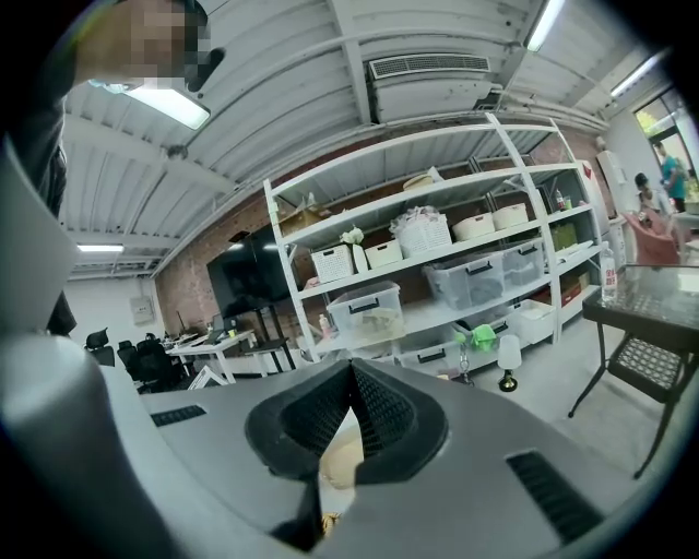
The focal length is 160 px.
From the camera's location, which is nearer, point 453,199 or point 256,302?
point 453,199

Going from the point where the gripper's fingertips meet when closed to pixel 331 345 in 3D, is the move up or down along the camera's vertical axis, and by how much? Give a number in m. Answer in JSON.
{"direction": "down", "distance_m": 0.423}

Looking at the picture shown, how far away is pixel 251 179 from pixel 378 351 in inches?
97.43

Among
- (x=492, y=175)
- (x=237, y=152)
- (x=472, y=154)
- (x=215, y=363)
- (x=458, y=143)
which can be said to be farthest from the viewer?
(x=215, y=363)

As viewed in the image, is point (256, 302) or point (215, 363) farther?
point (215, 363)

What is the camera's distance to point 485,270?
2.700 feet

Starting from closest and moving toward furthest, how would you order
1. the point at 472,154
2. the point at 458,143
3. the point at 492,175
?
the point at 492,175, the point at 458,143, the point at 472,154

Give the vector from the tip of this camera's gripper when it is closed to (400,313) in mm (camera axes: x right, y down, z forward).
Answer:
(281, 143, 789)

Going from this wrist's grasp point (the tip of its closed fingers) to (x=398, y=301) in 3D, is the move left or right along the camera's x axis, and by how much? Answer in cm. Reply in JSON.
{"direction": "right", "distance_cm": 26.3}

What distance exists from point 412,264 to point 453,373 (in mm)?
786

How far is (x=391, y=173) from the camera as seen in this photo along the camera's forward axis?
140.7 cm

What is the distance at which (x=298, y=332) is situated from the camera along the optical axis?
188.5 cm

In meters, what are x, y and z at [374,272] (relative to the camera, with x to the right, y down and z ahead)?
(0.145, -0.043, 1.045)

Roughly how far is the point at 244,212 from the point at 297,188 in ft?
4.21

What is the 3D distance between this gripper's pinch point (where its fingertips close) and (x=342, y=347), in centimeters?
108.8

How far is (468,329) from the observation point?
1.19 m

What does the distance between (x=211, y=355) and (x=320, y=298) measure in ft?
7.72

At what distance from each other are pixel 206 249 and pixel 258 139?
1.82 m

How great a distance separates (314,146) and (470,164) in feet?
5.75

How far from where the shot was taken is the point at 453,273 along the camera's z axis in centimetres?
88.9

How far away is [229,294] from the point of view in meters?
1.54

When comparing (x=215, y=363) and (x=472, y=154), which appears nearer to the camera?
(x=472, y=154)

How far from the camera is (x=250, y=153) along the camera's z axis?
5.215 feet

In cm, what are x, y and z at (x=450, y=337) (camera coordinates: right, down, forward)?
(70.8, 42.2, 104.0)

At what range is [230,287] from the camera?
1.52 meters

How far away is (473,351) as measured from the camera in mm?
897

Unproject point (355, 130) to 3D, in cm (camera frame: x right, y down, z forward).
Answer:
(4.5, -165.4, 146.4)
